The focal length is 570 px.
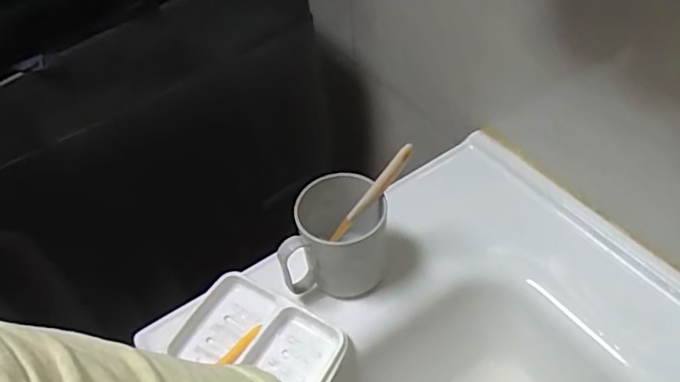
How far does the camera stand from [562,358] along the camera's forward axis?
22.82 inches

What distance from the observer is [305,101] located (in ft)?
2.407

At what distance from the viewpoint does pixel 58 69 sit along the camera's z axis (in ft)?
1.646

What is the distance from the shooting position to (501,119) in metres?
0.683

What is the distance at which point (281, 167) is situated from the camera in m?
0.794

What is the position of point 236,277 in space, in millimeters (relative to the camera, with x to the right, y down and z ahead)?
(-105, 88, 569)

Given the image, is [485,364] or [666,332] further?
[485,364]

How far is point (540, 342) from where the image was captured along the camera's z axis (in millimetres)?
584

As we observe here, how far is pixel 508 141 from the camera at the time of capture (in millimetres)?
672

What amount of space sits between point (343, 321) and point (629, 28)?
386mm

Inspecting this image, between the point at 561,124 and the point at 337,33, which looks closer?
the point at 561,124

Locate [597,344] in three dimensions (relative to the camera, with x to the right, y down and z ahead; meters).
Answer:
(0.250, 0.150, 0.565)

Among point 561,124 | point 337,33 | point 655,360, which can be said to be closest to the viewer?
point 655,360

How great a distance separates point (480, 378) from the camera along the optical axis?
0.601 meters

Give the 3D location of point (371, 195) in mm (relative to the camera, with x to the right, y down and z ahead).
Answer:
(29, 4, 530)

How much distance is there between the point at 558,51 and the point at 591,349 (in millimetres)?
301

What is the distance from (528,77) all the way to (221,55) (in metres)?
0.342

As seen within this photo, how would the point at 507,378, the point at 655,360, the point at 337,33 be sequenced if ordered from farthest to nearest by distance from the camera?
the point at 337,33 → the point at 507,378 → the point at 655,360

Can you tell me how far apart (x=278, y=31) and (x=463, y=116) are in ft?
0.830

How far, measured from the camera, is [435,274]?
59.6 cm

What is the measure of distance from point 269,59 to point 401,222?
9.52 inches

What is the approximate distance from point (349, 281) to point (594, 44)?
1.087 feet

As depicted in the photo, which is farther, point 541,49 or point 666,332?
point 541,49
